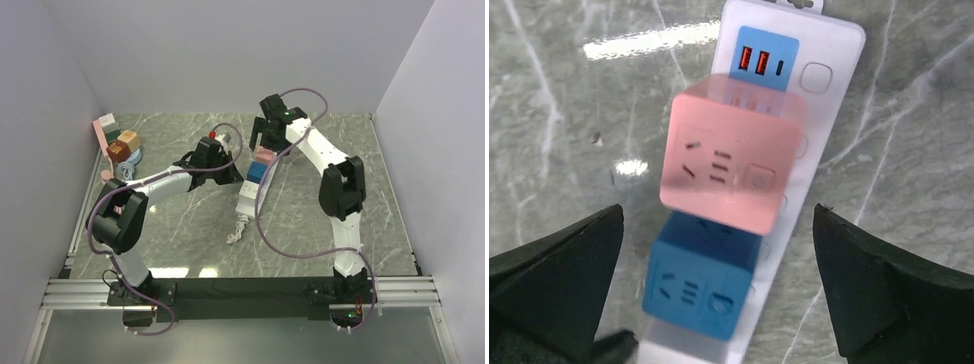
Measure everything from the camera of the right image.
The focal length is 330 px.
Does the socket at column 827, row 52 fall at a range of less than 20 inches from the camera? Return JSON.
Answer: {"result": true}
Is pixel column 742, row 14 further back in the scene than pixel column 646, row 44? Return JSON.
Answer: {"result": false}
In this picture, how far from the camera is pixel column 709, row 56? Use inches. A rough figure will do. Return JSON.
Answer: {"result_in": 9}
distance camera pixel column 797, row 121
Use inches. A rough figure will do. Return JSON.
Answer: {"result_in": 6}
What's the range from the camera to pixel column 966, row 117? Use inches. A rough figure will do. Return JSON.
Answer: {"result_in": 8}
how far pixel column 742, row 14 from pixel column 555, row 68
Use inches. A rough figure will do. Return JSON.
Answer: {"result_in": 6}
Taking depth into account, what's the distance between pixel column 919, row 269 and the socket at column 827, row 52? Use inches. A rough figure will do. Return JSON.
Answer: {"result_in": 5}
